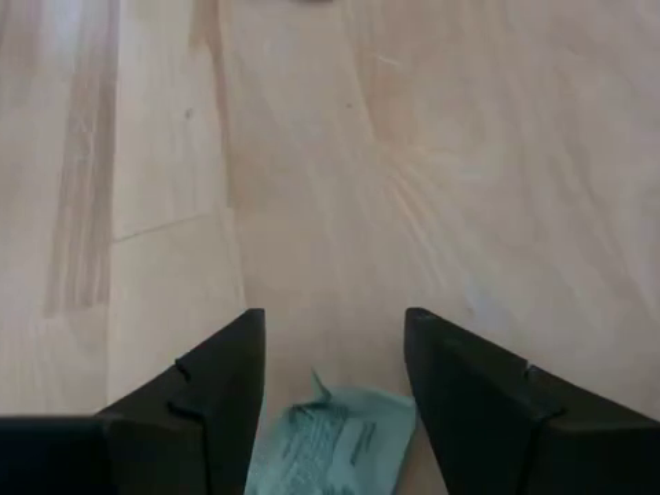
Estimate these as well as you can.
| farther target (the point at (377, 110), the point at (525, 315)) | point at (377, 110) |
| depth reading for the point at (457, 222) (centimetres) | 10.9 |
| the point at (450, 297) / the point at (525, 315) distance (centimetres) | 1.6 |
